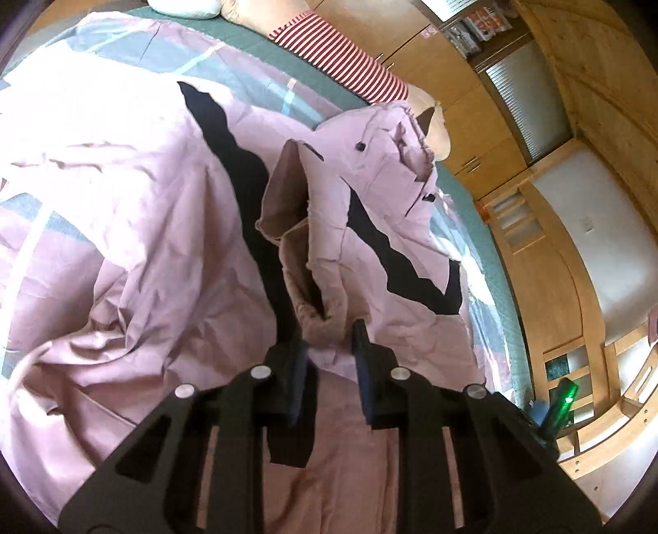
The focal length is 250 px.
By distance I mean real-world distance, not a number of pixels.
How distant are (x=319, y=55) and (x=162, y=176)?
77.5 centimetres

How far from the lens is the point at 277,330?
0.19m

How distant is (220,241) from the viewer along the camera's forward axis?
7.27 inches

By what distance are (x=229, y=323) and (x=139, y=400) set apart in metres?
0.09

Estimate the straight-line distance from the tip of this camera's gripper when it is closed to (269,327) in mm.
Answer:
71

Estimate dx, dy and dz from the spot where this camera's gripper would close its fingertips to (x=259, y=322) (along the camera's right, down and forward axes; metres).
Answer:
(-0.052, 0.010, 0.049)

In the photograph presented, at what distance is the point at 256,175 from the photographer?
0.733ft

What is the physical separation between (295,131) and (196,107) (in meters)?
0.14

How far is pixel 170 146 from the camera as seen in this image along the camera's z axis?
149 mm

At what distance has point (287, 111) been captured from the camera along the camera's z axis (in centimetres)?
38.8

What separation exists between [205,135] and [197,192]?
70mm

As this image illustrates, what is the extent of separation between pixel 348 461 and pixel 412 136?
0.64 m

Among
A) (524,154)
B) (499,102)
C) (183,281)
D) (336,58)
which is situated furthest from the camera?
(524,154)

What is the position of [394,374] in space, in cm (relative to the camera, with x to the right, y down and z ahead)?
(2.2, 3.8, 7.7)

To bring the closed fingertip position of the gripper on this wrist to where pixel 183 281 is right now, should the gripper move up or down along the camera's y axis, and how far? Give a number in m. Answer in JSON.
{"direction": "up", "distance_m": 0.023}

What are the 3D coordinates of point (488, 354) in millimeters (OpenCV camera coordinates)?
(371, 214, 474)

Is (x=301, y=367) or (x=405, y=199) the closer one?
(x=301, y=367)

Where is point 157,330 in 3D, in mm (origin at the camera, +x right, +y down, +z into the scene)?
(-93, 37, 110)

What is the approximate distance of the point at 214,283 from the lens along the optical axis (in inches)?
6.64

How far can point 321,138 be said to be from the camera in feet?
1.11

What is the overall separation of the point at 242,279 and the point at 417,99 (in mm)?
925

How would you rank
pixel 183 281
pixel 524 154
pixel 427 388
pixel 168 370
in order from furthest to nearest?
1. pixel 524 154
2. pixel 183 281
3. pixel 168 370
4. pixel 427 388

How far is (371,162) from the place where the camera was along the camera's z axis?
0.36 meters

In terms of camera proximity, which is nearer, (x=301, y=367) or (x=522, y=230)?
(x=301, y=367)

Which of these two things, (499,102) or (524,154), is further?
(524,154)

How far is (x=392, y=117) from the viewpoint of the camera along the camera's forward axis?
0.50m

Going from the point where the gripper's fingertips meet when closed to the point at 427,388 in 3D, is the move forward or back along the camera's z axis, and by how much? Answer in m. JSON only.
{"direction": "back", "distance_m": 0.062}
